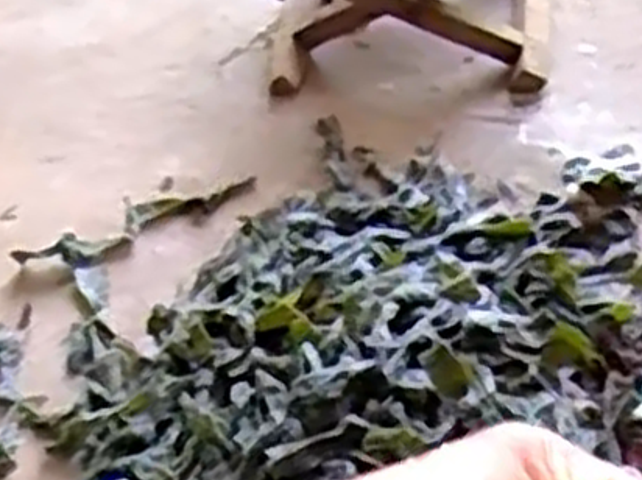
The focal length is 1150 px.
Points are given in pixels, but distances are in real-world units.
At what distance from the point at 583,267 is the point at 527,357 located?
12.3 cm

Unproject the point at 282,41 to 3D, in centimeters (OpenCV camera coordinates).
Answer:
(-3.6, -19.3, 113.8)

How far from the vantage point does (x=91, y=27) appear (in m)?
1.24

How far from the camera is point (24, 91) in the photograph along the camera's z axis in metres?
1.16

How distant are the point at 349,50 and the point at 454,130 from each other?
15.6 cm

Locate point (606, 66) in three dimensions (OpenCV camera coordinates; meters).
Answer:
(0.271, -0.165, 1.081)

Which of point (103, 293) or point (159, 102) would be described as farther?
point (159, 102)

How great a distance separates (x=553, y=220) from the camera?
0.90m

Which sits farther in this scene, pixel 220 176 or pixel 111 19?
pixel 111 19

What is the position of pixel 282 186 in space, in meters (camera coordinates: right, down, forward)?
(-0.033, -0.046, 1.012)

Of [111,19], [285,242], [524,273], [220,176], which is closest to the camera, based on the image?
[524,273]

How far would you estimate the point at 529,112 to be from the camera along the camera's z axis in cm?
104.2

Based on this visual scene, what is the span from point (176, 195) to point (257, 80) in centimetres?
18.1

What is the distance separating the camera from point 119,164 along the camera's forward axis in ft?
3.48

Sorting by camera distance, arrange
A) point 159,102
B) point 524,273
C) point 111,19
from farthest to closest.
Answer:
point 111,19
point 159,102
point 524,273

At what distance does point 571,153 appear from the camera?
999 mm

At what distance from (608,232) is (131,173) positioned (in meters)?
0.42

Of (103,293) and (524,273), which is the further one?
(103,293)

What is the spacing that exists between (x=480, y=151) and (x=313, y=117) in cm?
16.9

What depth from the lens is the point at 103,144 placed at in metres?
1.09

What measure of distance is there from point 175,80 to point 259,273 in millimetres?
340

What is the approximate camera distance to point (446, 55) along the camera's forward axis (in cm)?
110.6

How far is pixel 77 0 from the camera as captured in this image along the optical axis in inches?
49.38
